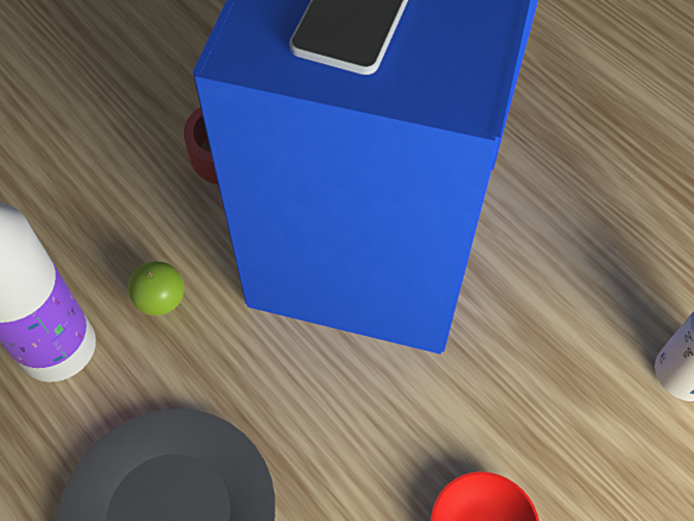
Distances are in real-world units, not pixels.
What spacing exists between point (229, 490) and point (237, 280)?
0.826ft

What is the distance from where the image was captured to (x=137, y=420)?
2.984ft

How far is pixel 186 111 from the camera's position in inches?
44.77

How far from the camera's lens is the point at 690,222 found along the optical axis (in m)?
1.052

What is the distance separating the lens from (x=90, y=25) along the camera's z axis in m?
1.214

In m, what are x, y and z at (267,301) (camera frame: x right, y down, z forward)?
(-0.090, 0.047, 0.963)

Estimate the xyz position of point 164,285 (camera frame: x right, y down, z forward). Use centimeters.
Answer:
(-20.4, 2.8, 94.5)

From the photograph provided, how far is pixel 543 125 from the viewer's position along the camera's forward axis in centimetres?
112.8

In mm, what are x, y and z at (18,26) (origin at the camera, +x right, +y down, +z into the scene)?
(-471, -335, 1212)

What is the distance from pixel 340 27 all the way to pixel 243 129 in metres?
0.114

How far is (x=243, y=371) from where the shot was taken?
3.124 feet

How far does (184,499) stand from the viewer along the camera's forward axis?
87.8 centimetres

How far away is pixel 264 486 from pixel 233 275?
0.262 m

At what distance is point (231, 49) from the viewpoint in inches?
25.97

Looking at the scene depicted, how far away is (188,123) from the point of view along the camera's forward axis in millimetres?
1066

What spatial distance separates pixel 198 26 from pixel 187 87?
0.375 feet
